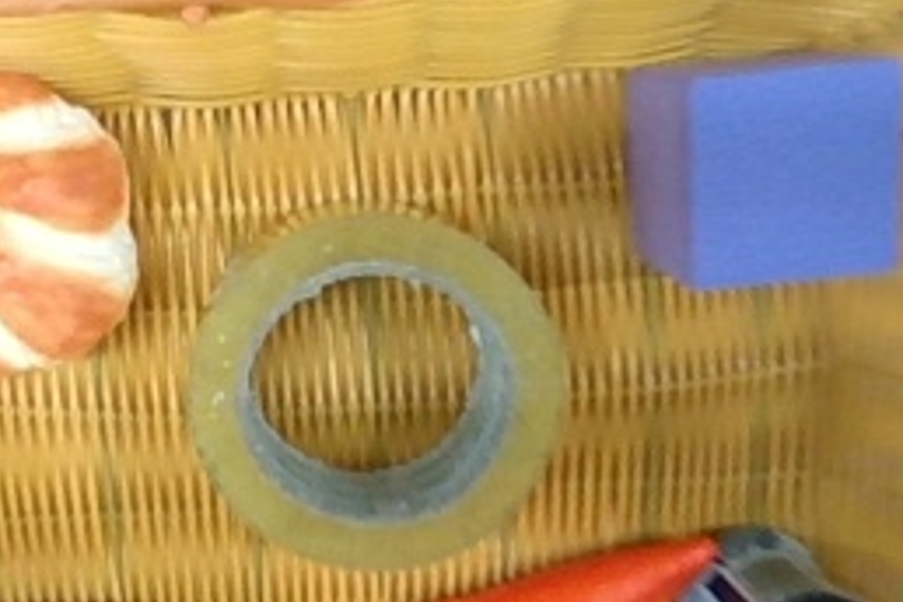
If a lid made to fit the basket at (862, 414) were put over the tape, would it be too small?
Answer: no
If the tape rested centered on top of the basket at (862, 414), would it hide the basket at (862, 414) from a camera looking straight down?
Answer: no
If the tape were packed so it is in the same image column as the croissant, would that mean pushing it left?
Answer: yes
Starting above the croissant, does the gripper need to move right in the image to reach the tape?
Answer: yes
Stitching this image onto the right end of a panorama, would the basket at (862, 414) sit nearer the stitch line than the far edge?
Answer: no
In top-left-origin pixel coordinates, is the y of the tape minus the y of the croissant negative or positive?
Answer: positive
